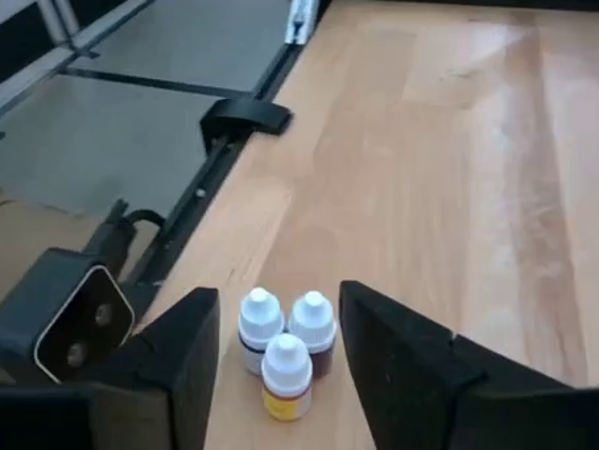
Tell me the distance from the camera to the white rounded cap located at (261, 318). Give it in mm. 151 millimeters
need width of the white rounded cap located at (261, 318)
Give it in mm. 15 millimeters
